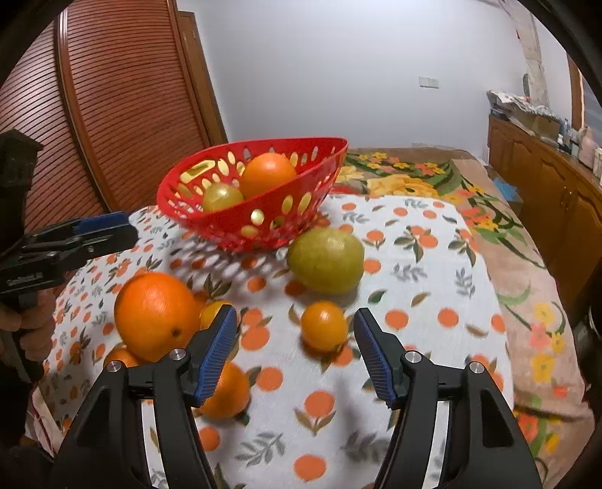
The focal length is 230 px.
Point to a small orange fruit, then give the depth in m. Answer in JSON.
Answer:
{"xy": [324, 325], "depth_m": 0.157}

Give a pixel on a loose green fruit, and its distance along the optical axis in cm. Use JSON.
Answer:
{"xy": [326, 260], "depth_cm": 18.2}

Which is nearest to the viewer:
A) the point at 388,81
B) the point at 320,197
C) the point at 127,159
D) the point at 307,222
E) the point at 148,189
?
the point at 320,197

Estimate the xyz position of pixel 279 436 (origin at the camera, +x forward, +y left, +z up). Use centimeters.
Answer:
(12.3, 1.1, -13.0)

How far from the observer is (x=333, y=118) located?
5.932 feet

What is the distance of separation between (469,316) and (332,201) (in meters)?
0.24

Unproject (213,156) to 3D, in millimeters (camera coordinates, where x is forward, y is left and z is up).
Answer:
(344, 134, 153)

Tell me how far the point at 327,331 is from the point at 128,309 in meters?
0.15

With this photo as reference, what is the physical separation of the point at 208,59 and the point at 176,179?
2.31 m

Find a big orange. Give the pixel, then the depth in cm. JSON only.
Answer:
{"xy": [157, 315], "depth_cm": 13.8}

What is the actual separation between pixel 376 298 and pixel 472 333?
9.8 cm

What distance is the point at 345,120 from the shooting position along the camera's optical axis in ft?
5.87

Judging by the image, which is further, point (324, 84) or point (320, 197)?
point (324, 84)

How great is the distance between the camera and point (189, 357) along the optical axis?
0.235ft

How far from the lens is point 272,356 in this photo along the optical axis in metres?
0.17

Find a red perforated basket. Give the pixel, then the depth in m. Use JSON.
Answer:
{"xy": [294, 211], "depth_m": 0.209}

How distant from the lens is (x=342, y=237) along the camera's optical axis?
188mm

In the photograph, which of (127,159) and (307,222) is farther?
(127,159)

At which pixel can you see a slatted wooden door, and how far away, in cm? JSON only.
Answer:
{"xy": [124, 94], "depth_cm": 62.1}

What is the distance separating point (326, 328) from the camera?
156 mm

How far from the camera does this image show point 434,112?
145.5 cm

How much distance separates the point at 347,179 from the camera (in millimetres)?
1017
